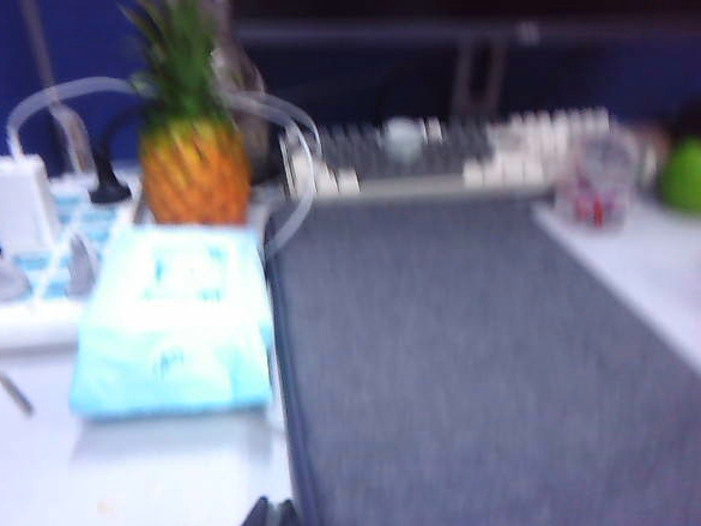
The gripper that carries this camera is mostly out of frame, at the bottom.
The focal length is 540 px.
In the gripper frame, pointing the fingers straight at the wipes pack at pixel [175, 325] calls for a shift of 8.7 cm left and 10.4 cm down.
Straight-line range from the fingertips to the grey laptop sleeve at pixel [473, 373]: 27.2 cm.
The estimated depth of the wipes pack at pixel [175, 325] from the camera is 33.7 cm.
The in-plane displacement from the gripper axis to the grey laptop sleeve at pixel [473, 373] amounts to 10.0 cm right and 13.5 cm down.
